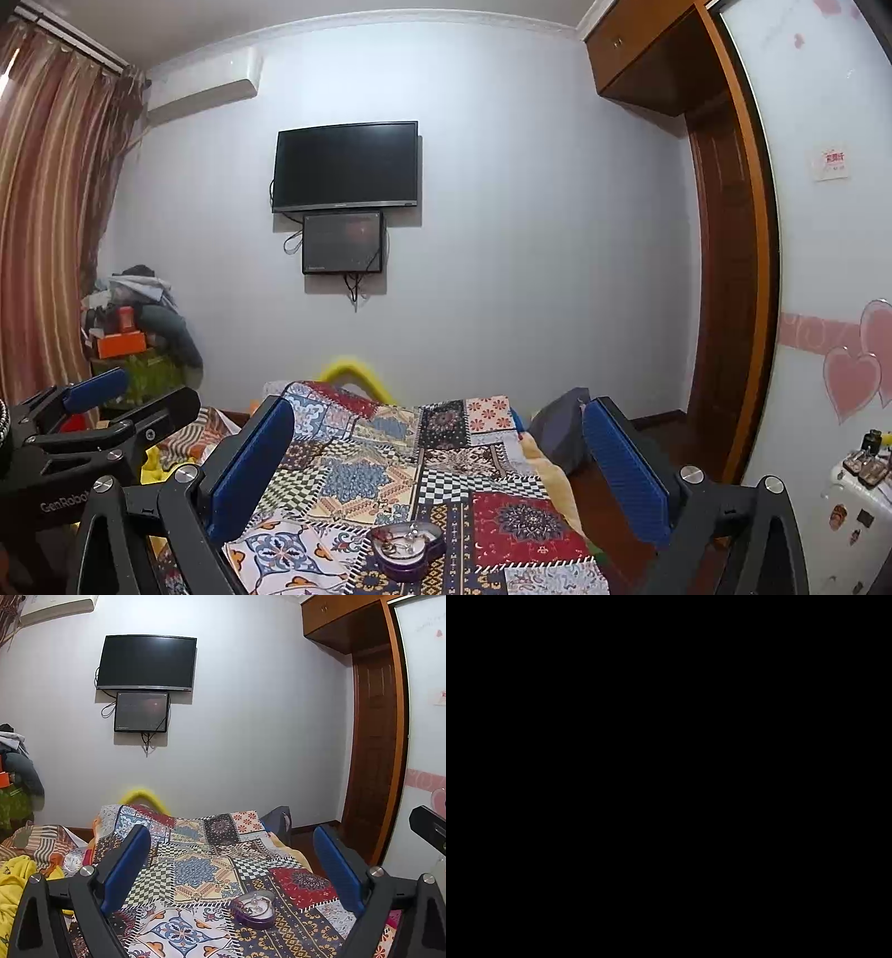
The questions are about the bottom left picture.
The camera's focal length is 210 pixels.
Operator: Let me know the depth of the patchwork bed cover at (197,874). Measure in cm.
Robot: I'd estimate 52 cm.
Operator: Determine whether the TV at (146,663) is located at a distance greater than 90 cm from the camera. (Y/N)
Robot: Y
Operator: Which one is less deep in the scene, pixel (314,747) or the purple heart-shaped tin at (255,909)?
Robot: The purple heart-shaped tin at (255,909), it seems.
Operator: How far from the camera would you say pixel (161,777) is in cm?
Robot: 157 cm.
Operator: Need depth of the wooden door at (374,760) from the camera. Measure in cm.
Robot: 167 cm or so.
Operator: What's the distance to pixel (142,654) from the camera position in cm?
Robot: Estimated at 128 cm.
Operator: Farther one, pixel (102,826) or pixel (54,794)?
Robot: That would be pixel (54,794).
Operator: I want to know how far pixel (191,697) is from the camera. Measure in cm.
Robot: I'd say 152 cm.
